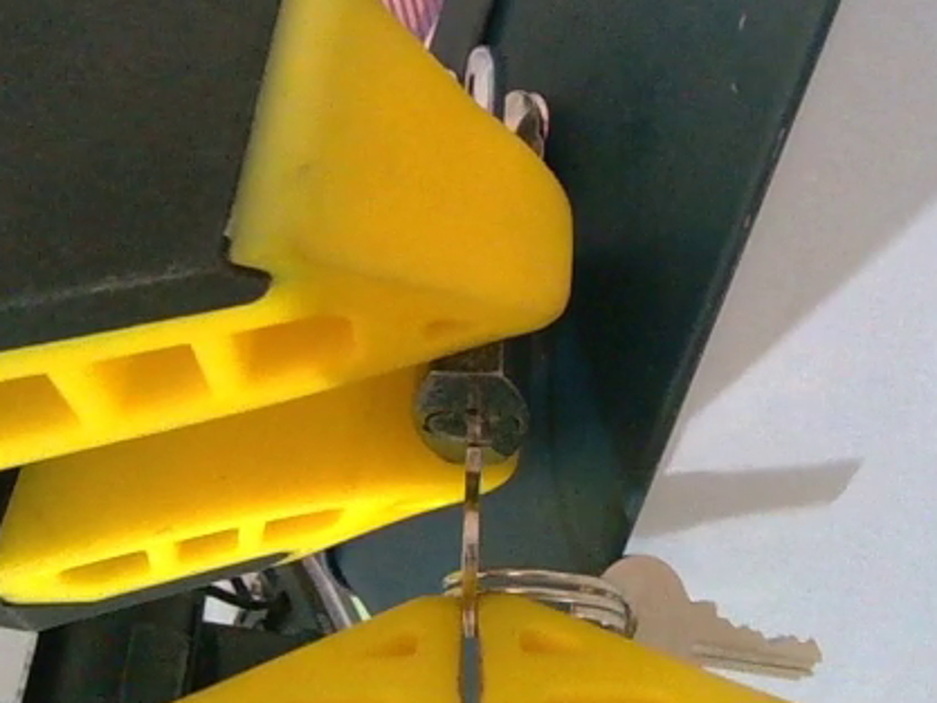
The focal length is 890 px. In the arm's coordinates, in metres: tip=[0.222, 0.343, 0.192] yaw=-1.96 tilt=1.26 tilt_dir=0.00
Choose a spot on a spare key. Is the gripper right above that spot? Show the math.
Spare key: pixel (717, 638)
Going straight down, the gripper lands at: (468, 641)
Offset right in the image ≈ 0.008 m
Offset up in the image ≈ 0.003 m
Image right, in the arm's axes = (cos(yaw), sin(yaw)) = (cos(-1.96), sin(-1.96)) = (-0.379, -0.925)
Image up, in the arm's axes = (-sin(yaw), cos(yaw)) = (0.925, -0.379)
Move = offset right × image right + offset up × image up = 0.008 × (-0.379, -0.925) + 0.003 × (0.925, -0.379) = (0.000, -0.009) m
Goal = tip + move = (0.222, 0.343) + (0.000, -0.009) = (0.222, 0.334) m
Distance to move = √(0.000² + (-0.009)²) = 0.009 m
Lined up (within 0.02 m)? 0.009 < 0.02, so yes
